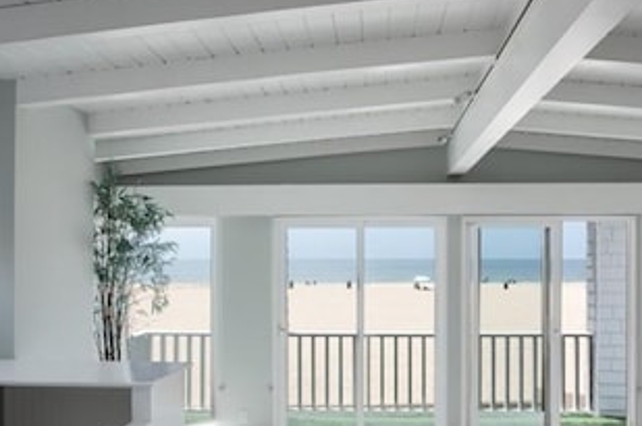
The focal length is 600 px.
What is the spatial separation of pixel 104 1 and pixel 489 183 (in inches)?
144

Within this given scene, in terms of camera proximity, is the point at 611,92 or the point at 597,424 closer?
the point at 611,92

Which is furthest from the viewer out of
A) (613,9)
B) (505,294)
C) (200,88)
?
(505,294)

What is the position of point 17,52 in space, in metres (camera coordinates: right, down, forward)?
(-1.67, -0.87, 3.47)

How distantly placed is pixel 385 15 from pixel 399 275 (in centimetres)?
302

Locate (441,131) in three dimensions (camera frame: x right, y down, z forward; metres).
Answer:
(1.09, -0.71, 5.41)

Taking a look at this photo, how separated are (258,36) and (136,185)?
263 centimetres

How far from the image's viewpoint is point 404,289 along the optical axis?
5.60 m

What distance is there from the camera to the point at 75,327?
4484 mm

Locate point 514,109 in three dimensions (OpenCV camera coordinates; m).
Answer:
(1.05, -0.56, 3.27)

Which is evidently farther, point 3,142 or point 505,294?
point 505,294

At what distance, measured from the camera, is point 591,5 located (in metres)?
2.01

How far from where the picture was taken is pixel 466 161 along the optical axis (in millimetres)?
4735

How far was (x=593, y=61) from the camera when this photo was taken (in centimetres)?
327

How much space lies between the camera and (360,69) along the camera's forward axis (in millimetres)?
3432

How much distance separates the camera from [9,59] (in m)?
3.57

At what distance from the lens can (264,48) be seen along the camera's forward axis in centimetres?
348

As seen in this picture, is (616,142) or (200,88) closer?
(200,88)

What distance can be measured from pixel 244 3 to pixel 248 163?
9.76ft

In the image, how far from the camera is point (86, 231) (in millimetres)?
4780

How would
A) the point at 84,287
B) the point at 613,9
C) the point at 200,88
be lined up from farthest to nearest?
1. the point at 84,287
2. the point at 200,88
3. the point at 613,9

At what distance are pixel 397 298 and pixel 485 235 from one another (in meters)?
1.00

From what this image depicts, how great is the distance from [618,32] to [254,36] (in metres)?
1.92
